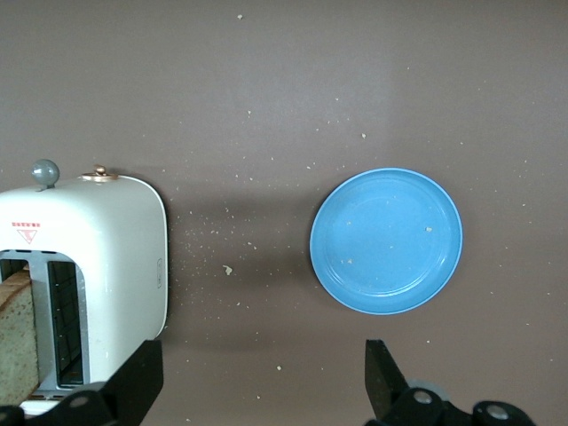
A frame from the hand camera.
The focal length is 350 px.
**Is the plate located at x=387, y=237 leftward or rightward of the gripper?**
right

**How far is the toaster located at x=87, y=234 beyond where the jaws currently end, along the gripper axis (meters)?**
0.138

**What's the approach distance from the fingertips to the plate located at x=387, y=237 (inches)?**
11.9

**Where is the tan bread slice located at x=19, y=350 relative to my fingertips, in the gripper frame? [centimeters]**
left by 22.4 / down by 6.6 / forward by 12.8

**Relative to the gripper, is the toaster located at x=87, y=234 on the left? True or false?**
true

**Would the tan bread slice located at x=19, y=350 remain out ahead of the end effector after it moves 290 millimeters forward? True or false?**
false

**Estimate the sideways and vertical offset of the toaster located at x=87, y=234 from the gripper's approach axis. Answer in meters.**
left by 0.164 / up by 0.035

